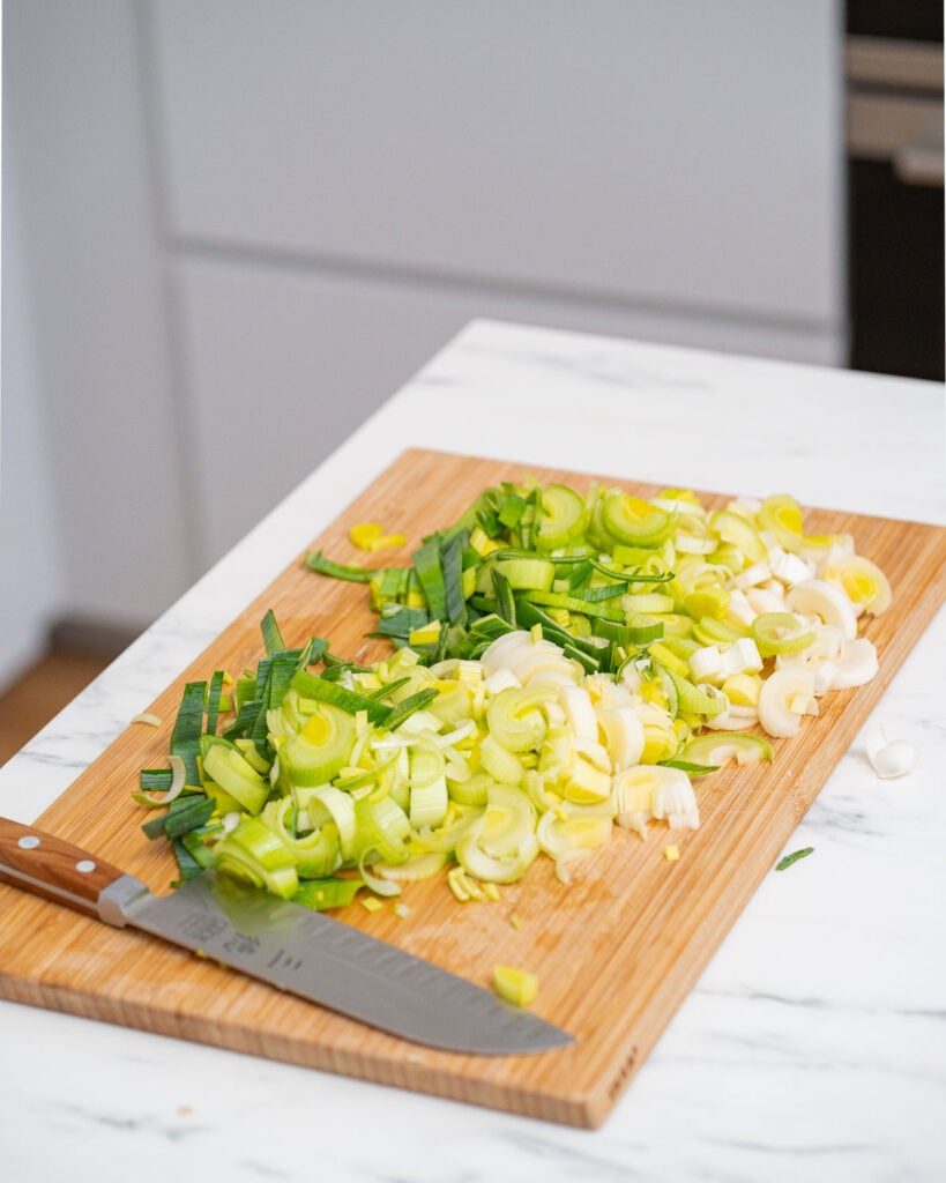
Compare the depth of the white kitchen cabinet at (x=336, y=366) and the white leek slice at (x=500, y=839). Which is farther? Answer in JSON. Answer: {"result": "white kitchen cabinet"}
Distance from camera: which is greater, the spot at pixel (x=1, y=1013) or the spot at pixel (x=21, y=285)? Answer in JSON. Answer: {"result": "spot at pixel (x=21, y=285)"}
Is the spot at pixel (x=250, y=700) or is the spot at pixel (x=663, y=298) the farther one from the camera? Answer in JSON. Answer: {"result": "spot at pixel (x=663, y=298)"}
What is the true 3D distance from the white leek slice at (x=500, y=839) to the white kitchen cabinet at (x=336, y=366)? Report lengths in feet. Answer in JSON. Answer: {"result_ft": 4}
